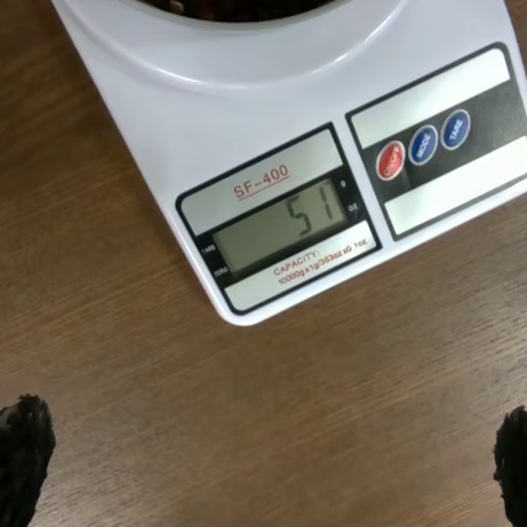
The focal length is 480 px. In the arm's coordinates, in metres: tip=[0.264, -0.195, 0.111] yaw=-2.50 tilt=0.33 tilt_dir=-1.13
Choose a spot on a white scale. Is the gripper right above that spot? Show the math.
White scale: at (330, 126)
Spot straight below the gripper: (264, 313)
Offset right in the image ≈ 0.025 m
Offset up in the image ≈ 0.075 m
Image right, in the arm's axes = (cos(yaw), sin(yaw)) = (cos(-2.50), sin(-2.50)) = (-0.801, -0.598)
Image up, in the arm's axes = (-sin(yaw), cos(yaw)) = (0.598, -0.801)
Move = offset right * image right + offset up * image up = 0.025 * (-0.801, -0.598) + 0.075 * (0.598, -0.801) = (0.025, -0.075) m
New position = tip + move = (0.264, -0.195) + (0.025, -0.075) = (0.289, -0.270) m
Distance to move = sqrt(0.025^2 + (-0.075)^2) = 0.079 m
Lined up (within 0.02 m)? 0.079 >= 0.02, so no
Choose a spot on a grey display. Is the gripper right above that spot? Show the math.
Grey display: at (303, 214)
Spot straight below the gripper: (264, 313)
Offset right in the image ≈ 0.016 m
Offset up in the image ≈ 0.041 m
Image right, in the arm's axes = (cos(yaw), sin(yaw)) = (cos(-2.50), sin(-2.50)) = (-0.801, -0.598)
Image up, in the arm's axes = (-sin(yaw), cos(yaw)) = (0.598, -0.801)
Move = offset right * image right + offset up * image up = 0.016 * (-0.801, -0.598) + 0.041 * (0.598, -0.801) = (0.012, -0.042) m
New position = tip + move = (0.264, -0.195) + (0.012, -0.042) = (0.276, -0.237) m
Distance to move = sqrt(0.012^2 + (-0.042)^2) = 0.044 m
Lined up (within 0.02 m)? 0.044 >= 0.02, so no
